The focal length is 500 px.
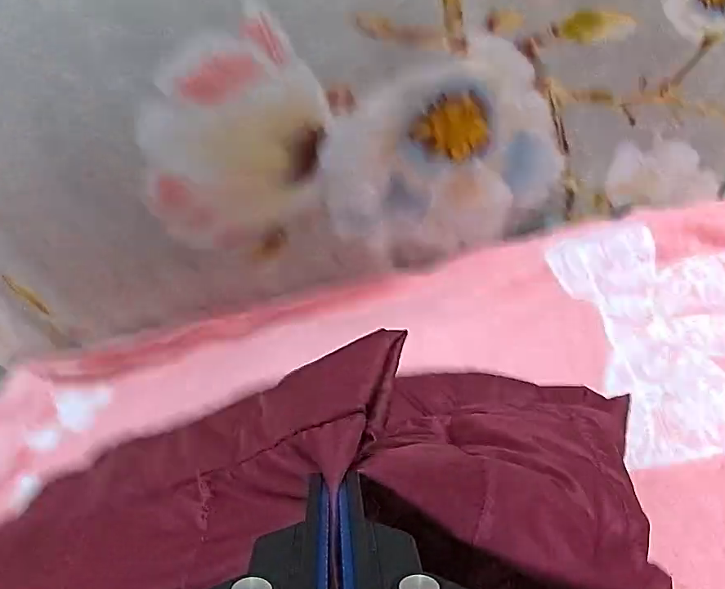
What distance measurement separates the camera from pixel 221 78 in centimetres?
33.5

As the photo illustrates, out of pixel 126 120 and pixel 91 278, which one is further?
pixel 91 278

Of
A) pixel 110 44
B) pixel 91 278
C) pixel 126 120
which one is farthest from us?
pixel 91 278

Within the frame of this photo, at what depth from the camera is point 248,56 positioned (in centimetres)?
32.8

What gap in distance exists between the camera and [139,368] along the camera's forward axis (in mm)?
511

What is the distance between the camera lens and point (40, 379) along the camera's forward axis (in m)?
0.534

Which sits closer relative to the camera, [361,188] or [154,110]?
[154,110]

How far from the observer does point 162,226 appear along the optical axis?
416 millimetres

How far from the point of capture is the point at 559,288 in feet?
1.295

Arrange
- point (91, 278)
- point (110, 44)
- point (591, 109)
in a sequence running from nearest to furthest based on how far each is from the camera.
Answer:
point (110, 44) < point (591, 109) < point (91, 278)

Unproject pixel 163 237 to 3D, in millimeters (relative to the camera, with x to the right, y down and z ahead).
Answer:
(-175, -54, 425)

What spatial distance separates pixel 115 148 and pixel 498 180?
0.321m

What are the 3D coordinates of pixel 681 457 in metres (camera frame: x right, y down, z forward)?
(0.182, 0.085, 0.236)

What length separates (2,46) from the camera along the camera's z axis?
0.970 ft

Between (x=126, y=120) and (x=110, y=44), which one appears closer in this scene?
(x=110, y=44)

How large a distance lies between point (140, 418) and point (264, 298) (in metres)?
0.169

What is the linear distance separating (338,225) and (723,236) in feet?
1.145

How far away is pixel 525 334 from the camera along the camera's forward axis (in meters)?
0.368

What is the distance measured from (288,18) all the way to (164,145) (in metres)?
0.137

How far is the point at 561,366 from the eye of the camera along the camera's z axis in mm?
331

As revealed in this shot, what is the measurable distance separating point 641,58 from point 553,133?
0.111 meters

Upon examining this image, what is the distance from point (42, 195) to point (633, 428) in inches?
19.40

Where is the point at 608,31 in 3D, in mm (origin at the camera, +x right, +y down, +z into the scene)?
(203, -223, 344)
